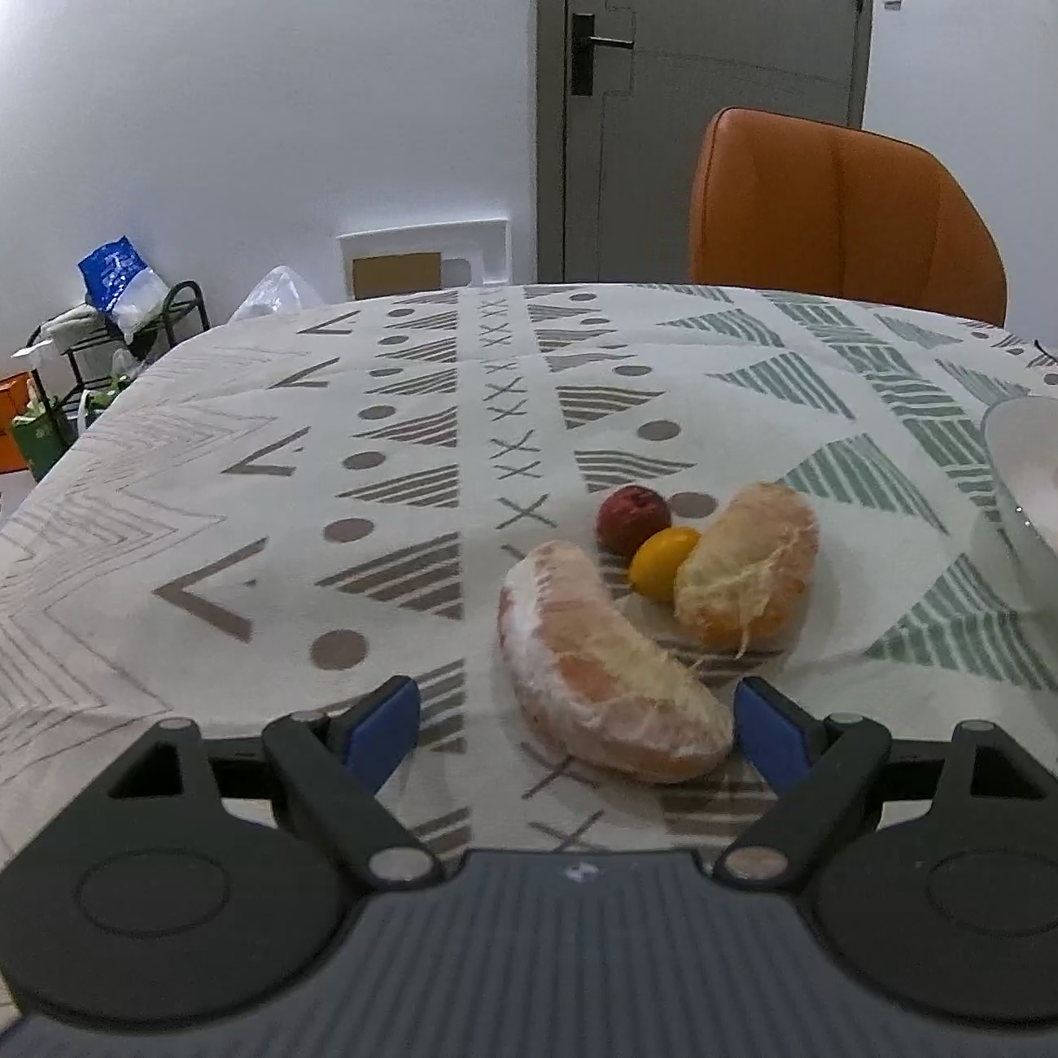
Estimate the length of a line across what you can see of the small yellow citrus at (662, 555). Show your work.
Real span ≈ 2.4 cm
Edge pixels: (645, 597), (675, 526)
Span in the image = √((675 − 645)² + (597 − 526)²) = 77 px
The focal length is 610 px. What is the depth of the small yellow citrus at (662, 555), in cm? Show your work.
Distance from the camera = focal length × real span ÷ span in the image = 610 × 2.4 ÷ 77 = 19.0 cm
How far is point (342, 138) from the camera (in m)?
1.220
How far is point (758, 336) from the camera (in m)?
0.349
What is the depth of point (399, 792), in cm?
14.1
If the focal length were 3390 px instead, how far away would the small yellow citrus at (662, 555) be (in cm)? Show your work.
Distance from the camera = focal length × real span ÷ span in the image = 3390 × 2.4 ÷ 77 = 105.7 cm
